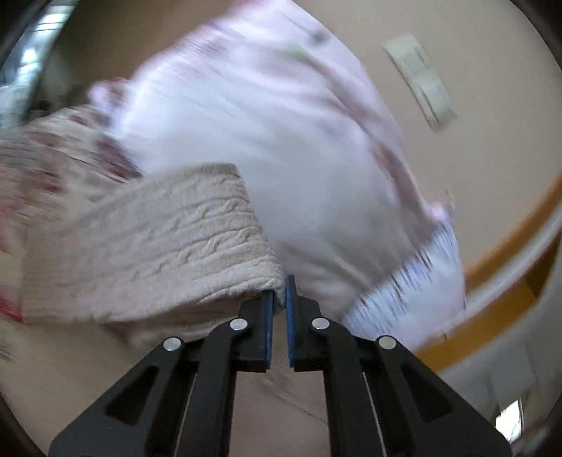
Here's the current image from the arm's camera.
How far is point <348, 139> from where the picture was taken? Point <348, 139> sits about 23.6 cm away.
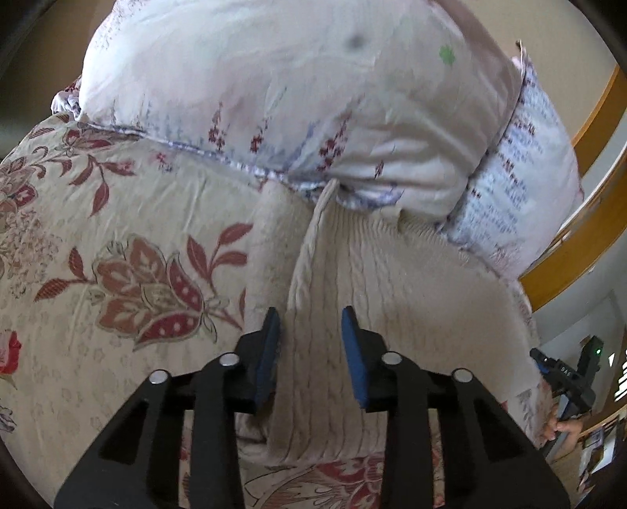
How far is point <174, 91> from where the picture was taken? Point <174, 91> sits about 13.8 cm away.
